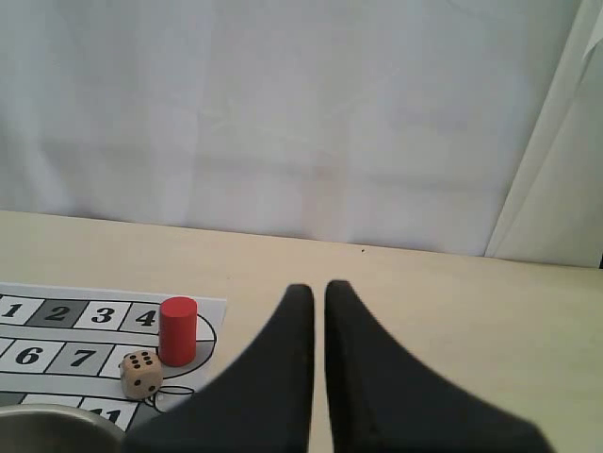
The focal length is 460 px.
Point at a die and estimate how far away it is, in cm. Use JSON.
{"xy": [141, 373], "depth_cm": 38.7}
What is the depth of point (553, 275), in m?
0.710
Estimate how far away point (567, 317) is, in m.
0.600
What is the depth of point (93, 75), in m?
0.641
